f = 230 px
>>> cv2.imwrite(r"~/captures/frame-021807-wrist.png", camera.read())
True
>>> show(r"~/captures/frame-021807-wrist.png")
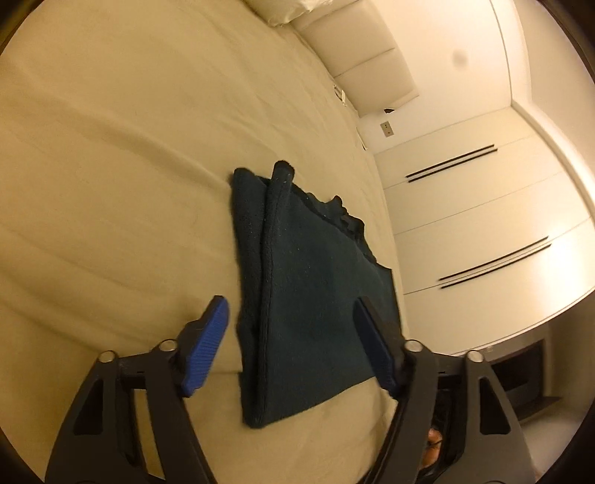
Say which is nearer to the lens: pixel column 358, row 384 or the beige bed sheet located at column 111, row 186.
the beige bed sheet located at column 111, row 186
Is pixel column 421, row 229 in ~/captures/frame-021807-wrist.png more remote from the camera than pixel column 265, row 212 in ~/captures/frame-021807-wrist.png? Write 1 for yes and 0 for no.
1
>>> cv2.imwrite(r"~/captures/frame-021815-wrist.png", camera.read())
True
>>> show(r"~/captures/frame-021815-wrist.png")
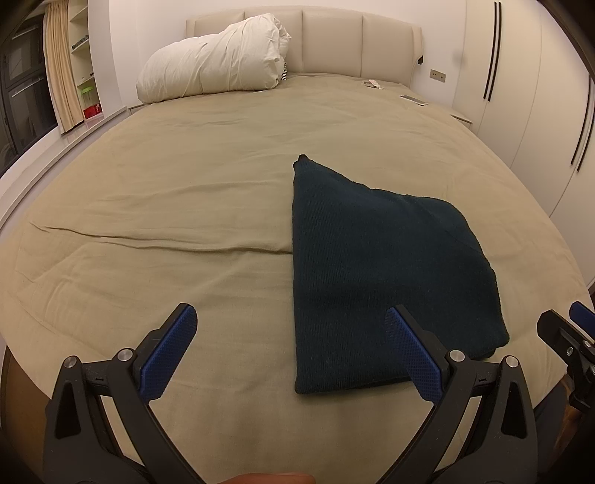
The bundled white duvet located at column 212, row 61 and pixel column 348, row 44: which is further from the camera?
pixel column 348, row 44
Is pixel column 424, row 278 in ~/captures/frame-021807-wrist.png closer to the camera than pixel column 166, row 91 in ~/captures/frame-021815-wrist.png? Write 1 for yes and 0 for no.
0
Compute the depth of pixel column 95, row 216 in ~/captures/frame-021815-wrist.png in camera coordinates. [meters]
about 0.36 meters
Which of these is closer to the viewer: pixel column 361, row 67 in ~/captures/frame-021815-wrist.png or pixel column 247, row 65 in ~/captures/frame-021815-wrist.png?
pixel column 247, row 65 in ~/captures/frame-021815-wrist.png
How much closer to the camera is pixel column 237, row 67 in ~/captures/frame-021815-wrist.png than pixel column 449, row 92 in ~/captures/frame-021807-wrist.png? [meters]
0.34 meters
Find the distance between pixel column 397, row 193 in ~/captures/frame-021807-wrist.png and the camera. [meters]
about 1.75 meters
